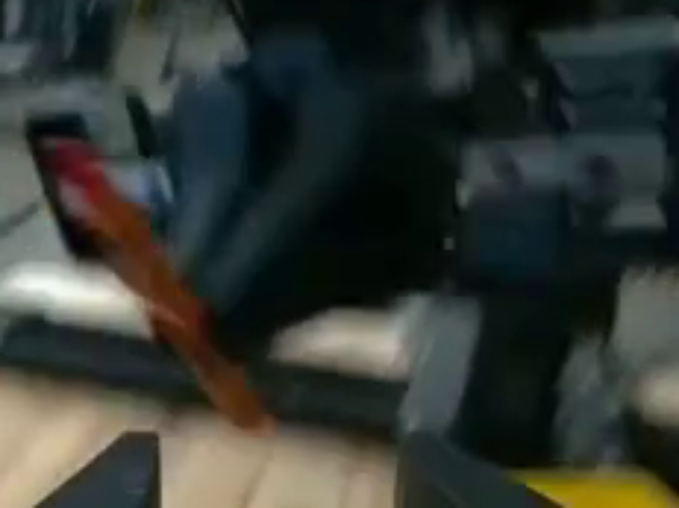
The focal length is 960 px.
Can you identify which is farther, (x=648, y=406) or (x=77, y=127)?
(x=648, y=406)

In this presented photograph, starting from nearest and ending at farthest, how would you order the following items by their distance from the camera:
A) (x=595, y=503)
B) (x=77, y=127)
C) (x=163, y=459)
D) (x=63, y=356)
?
(x=77, y=127) < (x=595, y=503) < (x=163, y=459) < (x=63, y=356)

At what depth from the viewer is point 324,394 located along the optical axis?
0.611 m

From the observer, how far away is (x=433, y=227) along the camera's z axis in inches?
9.26

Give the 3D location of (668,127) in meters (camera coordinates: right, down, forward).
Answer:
(0.077, -0.029, 0.241)

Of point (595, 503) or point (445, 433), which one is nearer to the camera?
point (595, 503)

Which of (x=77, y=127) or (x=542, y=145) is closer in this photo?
(x=542, y=145)

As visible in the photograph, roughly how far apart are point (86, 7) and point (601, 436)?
5.322m

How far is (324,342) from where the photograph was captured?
69.3 centimetres

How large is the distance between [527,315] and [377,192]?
334mm

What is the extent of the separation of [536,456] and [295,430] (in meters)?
0.142

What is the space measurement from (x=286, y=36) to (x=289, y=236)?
0.077 meters

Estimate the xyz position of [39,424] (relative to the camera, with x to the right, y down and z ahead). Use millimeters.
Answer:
(-183, 104, 558)

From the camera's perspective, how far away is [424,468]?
9.5cm

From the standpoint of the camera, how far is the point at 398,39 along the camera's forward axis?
0.258m

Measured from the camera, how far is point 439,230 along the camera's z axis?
23.5cm

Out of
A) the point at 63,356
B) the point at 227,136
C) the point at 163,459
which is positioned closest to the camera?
the point at 227,136

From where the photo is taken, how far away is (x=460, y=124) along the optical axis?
0.238 meters

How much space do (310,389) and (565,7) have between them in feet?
1.123

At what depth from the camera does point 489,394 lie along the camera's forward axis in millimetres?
559

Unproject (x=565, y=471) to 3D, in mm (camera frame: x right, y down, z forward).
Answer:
(124, 122, 547)

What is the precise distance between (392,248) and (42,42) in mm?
5620

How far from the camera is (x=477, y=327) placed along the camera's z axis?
56.9cm
